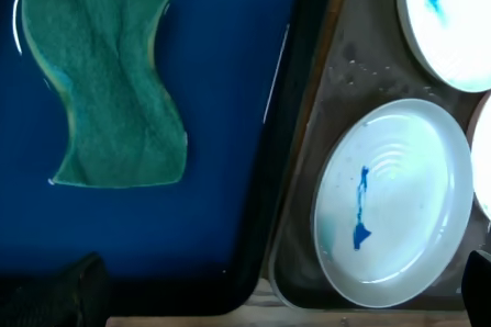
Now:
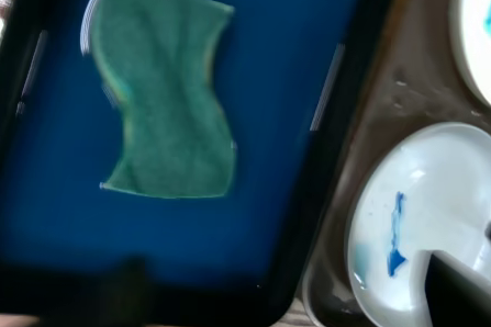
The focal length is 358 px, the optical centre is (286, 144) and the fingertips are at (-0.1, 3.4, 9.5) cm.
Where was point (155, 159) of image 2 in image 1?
[102, 149]
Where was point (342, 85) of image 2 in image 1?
[292, 64]
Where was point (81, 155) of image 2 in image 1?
[23, 151]
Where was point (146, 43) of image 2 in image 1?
[81, 29]
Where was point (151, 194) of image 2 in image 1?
[101, 185]
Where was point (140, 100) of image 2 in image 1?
[80, 88]
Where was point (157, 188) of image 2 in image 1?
[107, 178]
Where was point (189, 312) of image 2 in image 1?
[153, 302]
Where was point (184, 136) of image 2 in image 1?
[131, 123]
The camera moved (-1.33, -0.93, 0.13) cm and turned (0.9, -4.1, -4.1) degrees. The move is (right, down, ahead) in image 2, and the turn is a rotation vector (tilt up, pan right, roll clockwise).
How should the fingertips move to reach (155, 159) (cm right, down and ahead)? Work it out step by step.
In image 1: (102, 149)
Lens distortion: small
Without the rotation = (102, 149) rotated by (-0.9, 4.1, 4.1) degrees = (133, 143)
Shift in x = 133 - 155 = -22 px
Pixels from centre = 133 - 286 = -153 px
Depth = (focal length · move right - pixels from centre · move ahead) / shift = (358 · (-1.33) - (-153) · 0.13) / (-22) = (-476.14 - (-19.89)) / (-22) = -456.25 / (-22) = 20.7 cm
Right of the camera = (x - centre x) · depth / focal length = (155 - 286) · 20.7 / 358 = -7.6 cm
Down from the camera = (y - centre y) · depth / focal length = (159 - 144) · 20.7 / 358 = 0.9 cm
Offset = (right, down, depth) - fingertips = (-7.6, 0.9, 20.7) - (-0.1, 3.4, 9.5) = (-7.5, -2.5, 11.2) cm
Would the fingertips close on that exact spot? no
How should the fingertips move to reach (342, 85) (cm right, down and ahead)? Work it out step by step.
In image 1: (292, 64)
Lens distortion: small
Without the rotation = (292, 64) rotated by (-0.9, 4.1, 4.1) degrees = (323, 71)
Shift in x = 323 - 342 = -19 px
Pixels from centre = 323 - 286 = 37 px
Depth = (focal length · move right - pixels from centre · move ahead) / shift = (358 · (-1.33) - 37 · 0.13) / (-19) = (-476.14 - 4.81) / (-19) = -480.95 / (-19) = 25.3 cm
Right of the camera = (x - centre x) · depth / focal length = (342 - 286) · 25.3 / 358 = 4.0 cm
Down from the camera = (y - centre y) · depth / focal length = (85 - 144) · 25.3 / 358 = -4.2 cm
Offset = (right, down, depth) - fingertips = (4.0, -4.2, 25.3) - (-0.1, 3.4, 9.5) = (4.1, -7.6, 15.8) cm
Would the fingertips close on that exact spot? no
